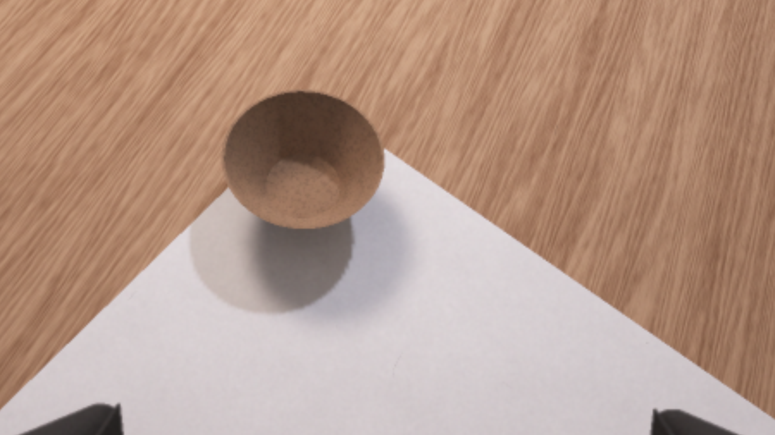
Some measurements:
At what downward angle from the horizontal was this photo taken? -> 63°
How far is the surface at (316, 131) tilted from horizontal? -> 57°
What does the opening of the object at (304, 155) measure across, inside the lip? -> 110 mm
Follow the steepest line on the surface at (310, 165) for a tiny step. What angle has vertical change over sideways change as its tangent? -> 1°
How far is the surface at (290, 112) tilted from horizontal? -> 58°
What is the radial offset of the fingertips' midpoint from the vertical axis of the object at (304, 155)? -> 236 mm
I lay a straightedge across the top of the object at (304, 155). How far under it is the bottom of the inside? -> 44 mm
